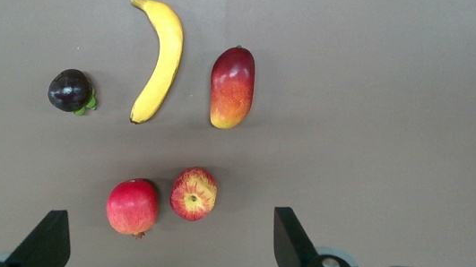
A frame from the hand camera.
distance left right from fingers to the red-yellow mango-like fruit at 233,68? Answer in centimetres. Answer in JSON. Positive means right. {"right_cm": 6.2}
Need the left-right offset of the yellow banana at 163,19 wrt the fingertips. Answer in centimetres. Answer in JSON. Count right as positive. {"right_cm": -3.6}
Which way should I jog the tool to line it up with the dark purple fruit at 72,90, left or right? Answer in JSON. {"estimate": "left"}
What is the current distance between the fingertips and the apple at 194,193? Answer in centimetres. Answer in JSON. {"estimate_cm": 34.6}
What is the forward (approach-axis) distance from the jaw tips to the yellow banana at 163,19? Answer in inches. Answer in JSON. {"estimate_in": 13.8}
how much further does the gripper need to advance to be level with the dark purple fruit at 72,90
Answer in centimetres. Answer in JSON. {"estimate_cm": 32.7}
